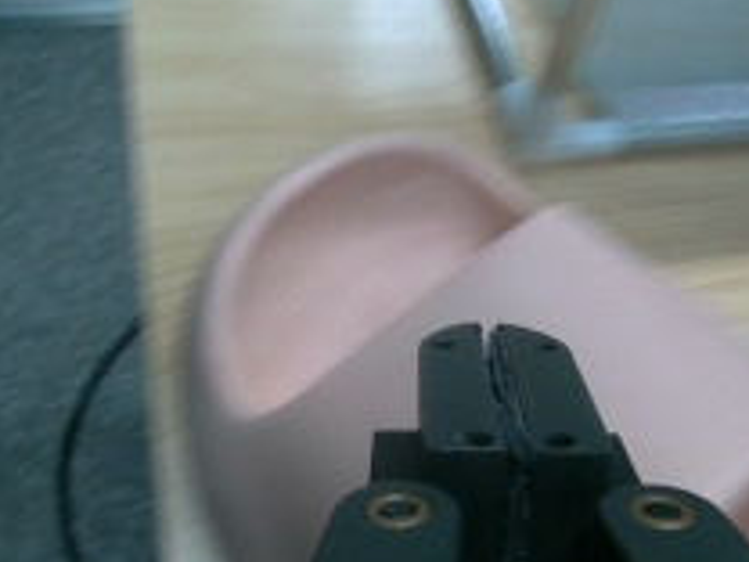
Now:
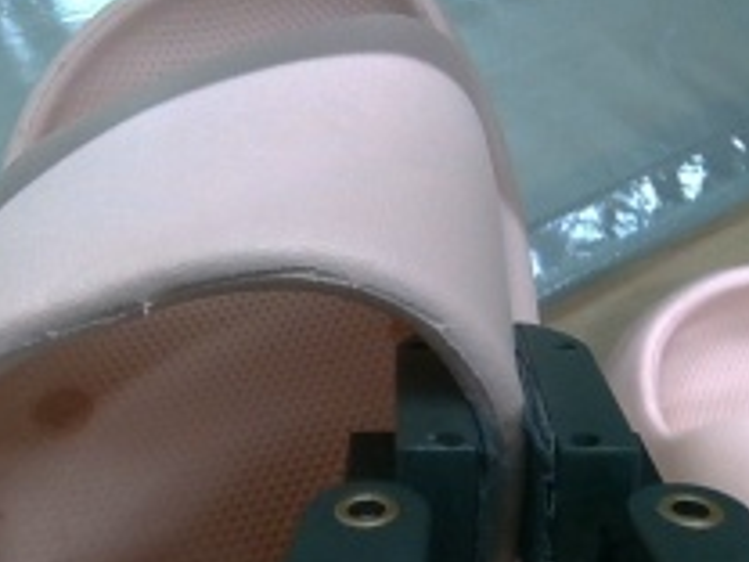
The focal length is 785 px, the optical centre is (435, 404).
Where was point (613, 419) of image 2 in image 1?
on the gripper
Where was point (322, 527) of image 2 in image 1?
on the gripper
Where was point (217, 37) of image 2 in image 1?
out of view
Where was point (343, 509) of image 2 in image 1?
on the gripper
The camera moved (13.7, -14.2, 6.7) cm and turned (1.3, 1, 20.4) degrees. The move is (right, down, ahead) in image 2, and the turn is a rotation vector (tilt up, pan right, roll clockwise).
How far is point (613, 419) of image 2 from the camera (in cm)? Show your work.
Same point in image 1: it moves with the camera, so can't triangulate
Depth ≈ 9.0 cm
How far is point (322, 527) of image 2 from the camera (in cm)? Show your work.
Same point in image 1: it moves with the camera, so can't triangulate
Depth ≈ 7.4 cm
